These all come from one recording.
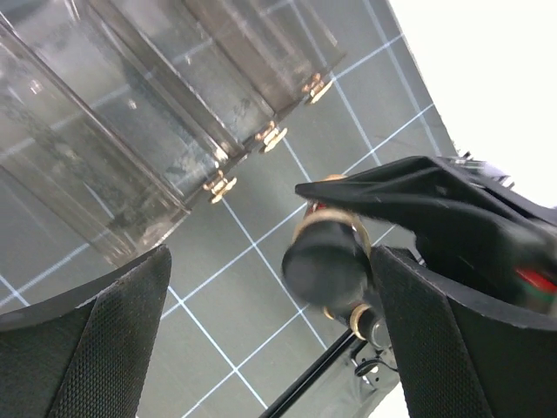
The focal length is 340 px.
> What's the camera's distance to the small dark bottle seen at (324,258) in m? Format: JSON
{"result_m": 0.153}
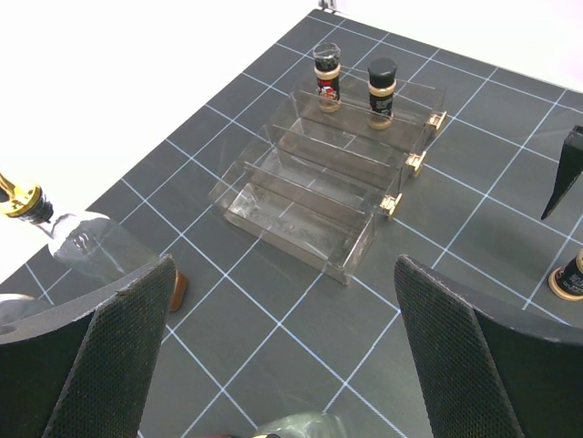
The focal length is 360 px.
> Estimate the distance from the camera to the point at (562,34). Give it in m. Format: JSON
{"result_m": 0.549}
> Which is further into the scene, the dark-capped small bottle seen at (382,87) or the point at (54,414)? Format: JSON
{"result": "dark-capped small bottle seen at (382,87)"}
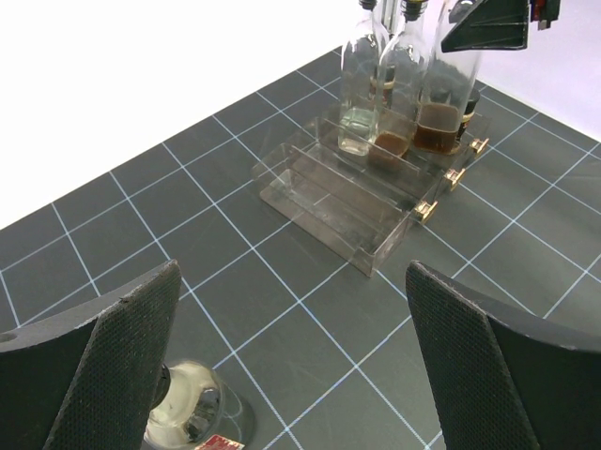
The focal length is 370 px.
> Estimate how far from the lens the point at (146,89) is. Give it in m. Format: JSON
{"result_m": 0.612}
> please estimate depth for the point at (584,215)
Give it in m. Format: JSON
{"result_m": 0.534}
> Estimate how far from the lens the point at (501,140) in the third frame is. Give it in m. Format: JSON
{"result_m": 0.628}
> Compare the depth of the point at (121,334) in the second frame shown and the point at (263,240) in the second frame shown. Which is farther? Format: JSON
{"result": "point at (263,240) in the second frame shown"}
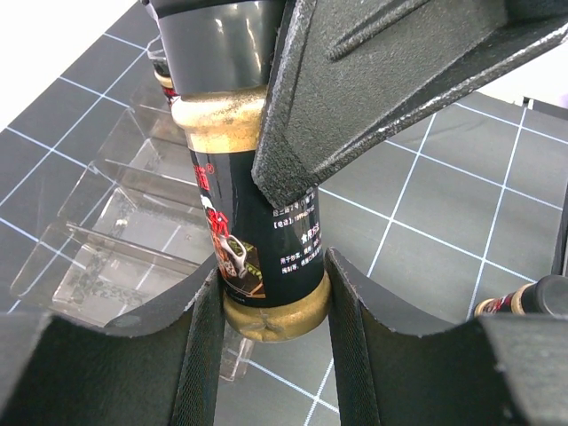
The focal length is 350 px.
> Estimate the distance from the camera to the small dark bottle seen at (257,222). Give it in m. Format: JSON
{"result_m": 0.097}
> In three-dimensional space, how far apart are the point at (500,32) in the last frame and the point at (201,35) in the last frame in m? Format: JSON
{"result_m": 0.069}
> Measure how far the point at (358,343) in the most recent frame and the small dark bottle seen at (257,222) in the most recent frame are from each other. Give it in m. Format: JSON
{"result_m": 0.041}
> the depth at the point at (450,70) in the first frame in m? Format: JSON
{"result_m": 0.508}
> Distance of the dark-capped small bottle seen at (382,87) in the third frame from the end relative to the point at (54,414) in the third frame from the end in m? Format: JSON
{"result_m": 0.538}
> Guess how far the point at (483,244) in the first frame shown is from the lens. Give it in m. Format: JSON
{"result_m": 0.131}
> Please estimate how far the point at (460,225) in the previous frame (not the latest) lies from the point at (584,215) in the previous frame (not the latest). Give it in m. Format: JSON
{"result_m": 0.182}
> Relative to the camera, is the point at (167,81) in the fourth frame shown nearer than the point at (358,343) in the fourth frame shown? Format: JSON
{"result": false}
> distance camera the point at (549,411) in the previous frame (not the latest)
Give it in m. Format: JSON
{"result_m": 0.068}
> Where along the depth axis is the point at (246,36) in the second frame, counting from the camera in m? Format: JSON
{"result_m": 0.718}
